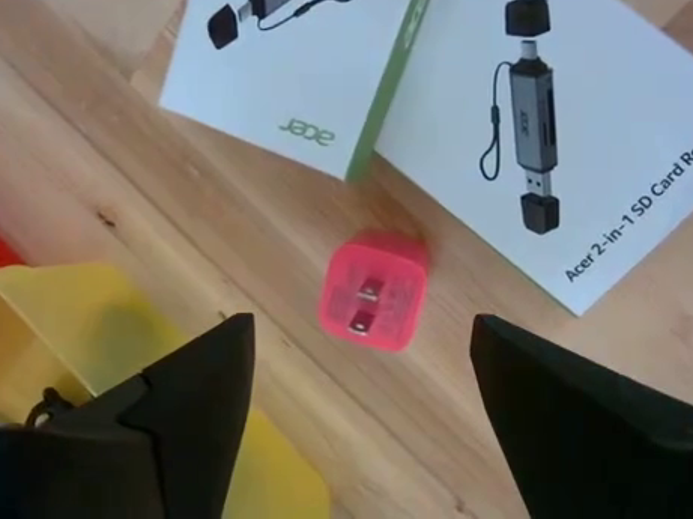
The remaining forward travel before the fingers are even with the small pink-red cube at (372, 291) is two inches.
